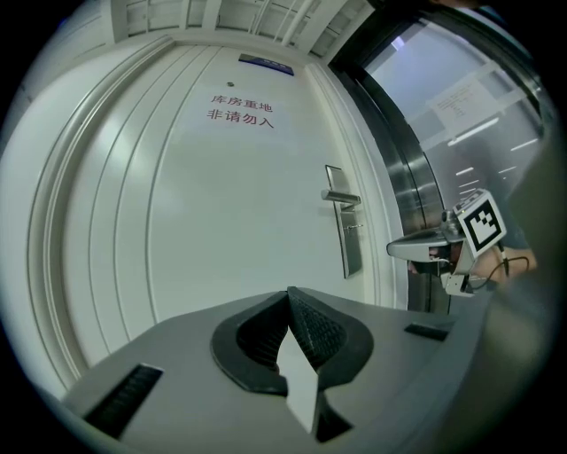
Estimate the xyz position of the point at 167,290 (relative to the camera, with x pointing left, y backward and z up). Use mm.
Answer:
(206, -174, -113)

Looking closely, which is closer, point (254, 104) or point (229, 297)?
point (229, 297)

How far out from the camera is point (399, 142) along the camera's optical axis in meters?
0.505

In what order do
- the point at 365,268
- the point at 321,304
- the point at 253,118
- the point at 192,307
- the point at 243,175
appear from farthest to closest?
the point at 365,268 → the point at 253,118 → the point at 243,175 → the point at 192,307 → the point at 321,304

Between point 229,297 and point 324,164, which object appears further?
point 324,164

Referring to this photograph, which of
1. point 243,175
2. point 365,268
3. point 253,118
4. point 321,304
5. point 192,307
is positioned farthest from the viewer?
point 365,268

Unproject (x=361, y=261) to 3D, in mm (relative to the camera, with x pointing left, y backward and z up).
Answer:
(-219, -357, -104)

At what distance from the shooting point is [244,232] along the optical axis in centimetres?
25.2

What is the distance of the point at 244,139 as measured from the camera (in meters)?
0.287

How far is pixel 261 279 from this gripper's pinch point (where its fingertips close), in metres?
0.158

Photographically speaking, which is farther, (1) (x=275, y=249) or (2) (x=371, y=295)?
(2) (x=371, y=295)

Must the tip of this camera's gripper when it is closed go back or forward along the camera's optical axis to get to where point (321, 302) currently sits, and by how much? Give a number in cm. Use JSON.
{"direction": "back", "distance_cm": 3.1}

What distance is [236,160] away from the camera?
0.888 ft

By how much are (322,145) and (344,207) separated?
0.222 meters

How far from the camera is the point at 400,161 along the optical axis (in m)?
0.495

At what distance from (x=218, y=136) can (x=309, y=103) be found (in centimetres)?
43.1

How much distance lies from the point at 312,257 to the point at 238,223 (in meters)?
0.179

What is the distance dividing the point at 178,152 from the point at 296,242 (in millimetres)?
329

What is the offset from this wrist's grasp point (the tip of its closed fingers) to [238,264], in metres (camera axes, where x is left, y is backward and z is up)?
(0.097, -0.126, -0.019)

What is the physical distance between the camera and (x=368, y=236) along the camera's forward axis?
1.180 feet

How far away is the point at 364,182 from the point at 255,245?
39.1 centimetres

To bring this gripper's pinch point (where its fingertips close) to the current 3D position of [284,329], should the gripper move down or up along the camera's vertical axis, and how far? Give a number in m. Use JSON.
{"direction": "down", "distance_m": 0.032}

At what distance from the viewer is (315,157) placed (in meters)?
0.370

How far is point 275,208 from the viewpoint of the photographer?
0.287m

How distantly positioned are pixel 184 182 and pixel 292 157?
0.265 meters

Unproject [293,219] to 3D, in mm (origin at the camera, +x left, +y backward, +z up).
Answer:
(-16, -301, 14)

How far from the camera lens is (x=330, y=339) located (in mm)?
59
